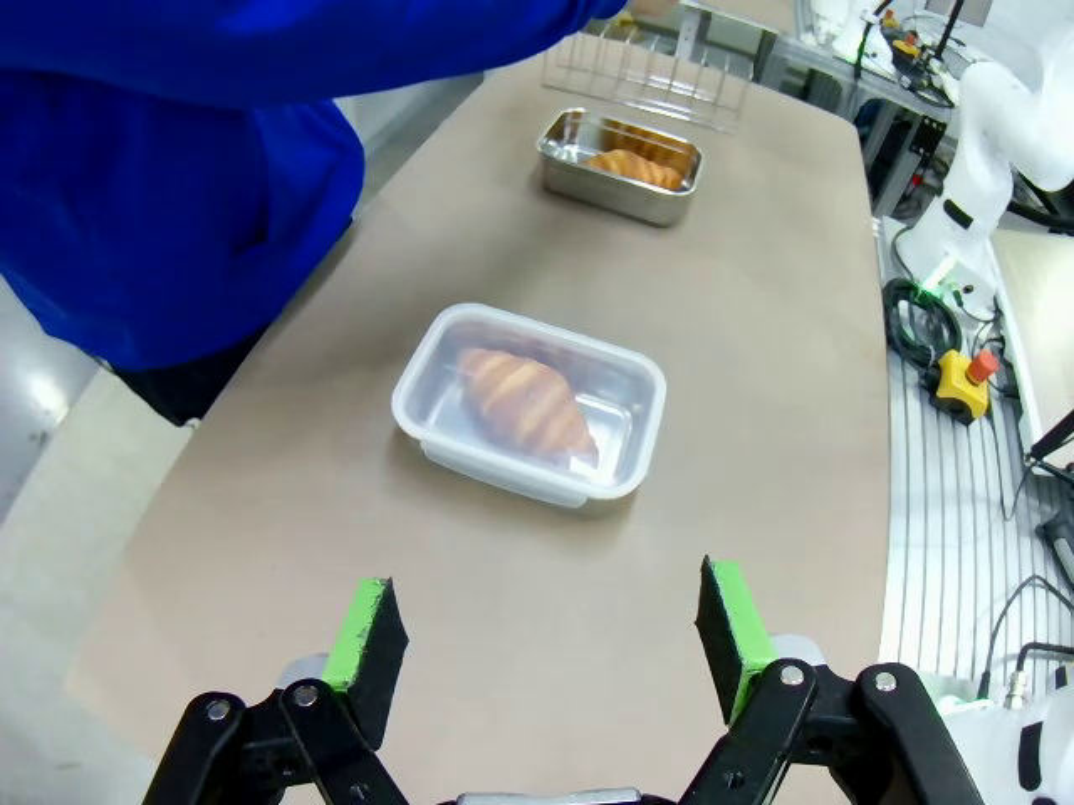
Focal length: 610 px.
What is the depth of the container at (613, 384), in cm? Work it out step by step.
True size ≈ 19.7 cm
Edges: (404, 369), (653, 446)
Size in pixels = √((653 - 404)² + (446 - 369)²) = 261 px
Depth = focal length × true size / size in pixels = 610 × 19.7 / 261 = 46.0 cm
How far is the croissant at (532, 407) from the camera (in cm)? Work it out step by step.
True size ≈ 11.0 cm
Edges: (463, 378), (587, 430)
Size in pixels = √((587 - 463)² + (430 - 378)²) = 134 px
Depth = focal length × true size / size in pixels = 610 × 11.0 / 134 = 50.1 cm
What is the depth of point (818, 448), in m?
0.52
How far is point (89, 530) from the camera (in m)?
1.27
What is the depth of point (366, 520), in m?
0.44
